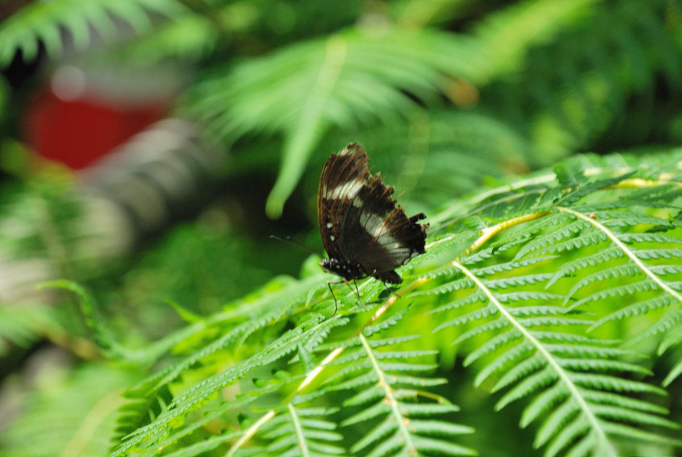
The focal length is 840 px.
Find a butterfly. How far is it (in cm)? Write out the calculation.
Pixel: (364, 221)
Endpoints: (333, 153), (393, 283)
Apparent span = sqrt((393 - 333)^2 + (283 - 153)^2) = 143 px
Actual span: about 4.4 cm
Depth = focal length * actual span / apparent span = 840 * 4.4 / 143 = 25.8 cm
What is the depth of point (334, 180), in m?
0.259
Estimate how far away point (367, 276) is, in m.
0.256
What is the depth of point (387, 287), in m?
0.245
